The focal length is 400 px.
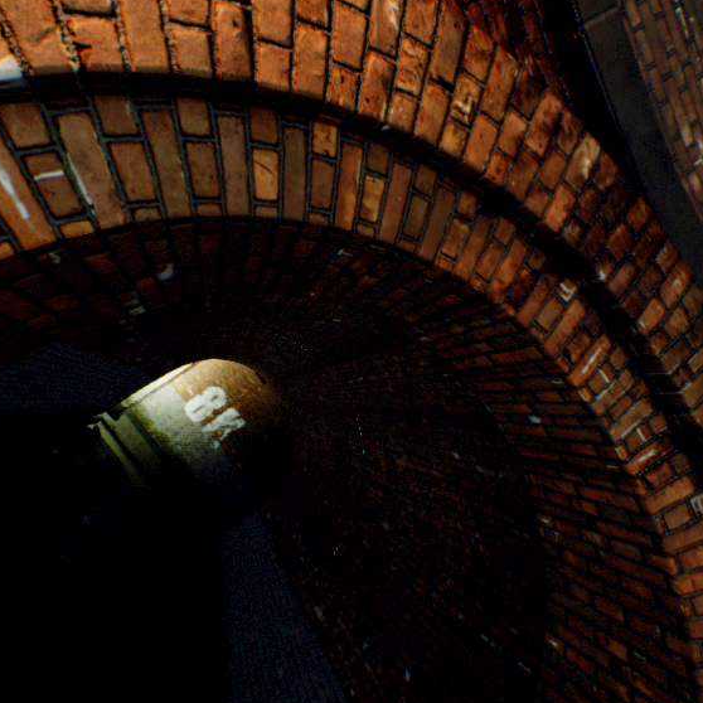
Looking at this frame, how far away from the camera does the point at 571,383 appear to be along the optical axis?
5.62 ft

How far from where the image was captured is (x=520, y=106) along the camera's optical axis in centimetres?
140

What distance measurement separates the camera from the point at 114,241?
1103 millimetres

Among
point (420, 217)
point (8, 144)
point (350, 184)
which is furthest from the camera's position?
point (420, 217)

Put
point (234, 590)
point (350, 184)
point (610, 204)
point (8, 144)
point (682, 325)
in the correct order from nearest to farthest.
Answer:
point (8, 144)
point (350, 184)
point (610, 204)
point (682, 325)
point (234, 590)

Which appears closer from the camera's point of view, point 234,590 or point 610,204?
point 610,204

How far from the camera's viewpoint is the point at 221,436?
15.3 meters

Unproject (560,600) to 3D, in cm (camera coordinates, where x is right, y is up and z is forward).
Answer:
(116, -139, 227)

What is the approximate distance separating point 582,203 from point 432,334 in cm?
86

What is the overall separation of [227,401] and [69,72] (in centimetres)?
1531

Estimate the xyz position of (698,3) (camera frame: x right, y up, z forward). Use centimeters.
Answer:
(174, 175, 207)

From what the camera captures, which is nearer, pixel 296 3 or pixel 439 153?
pixel 296 3

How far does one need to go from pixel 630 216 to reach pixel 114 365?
6.46 meters

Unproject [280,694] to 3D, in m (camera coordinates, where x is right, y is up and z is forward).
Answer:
(-0.85, -4.05, 4.71)

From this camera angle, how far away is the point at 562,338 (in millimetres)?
1683

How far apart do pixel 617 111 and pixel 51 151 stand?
1.99 meters

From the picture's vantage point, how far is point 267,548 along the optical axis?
854cm

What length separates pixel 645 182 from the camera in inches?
68.4

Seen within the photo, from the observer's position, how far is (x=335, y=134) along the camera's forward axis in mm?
1255

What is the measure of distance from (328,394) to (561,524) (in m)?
5.41

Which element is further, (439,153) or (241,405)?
(241,405)

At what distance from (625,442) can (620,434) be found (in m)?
0.04

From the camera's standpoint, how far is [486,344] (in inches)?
75.0
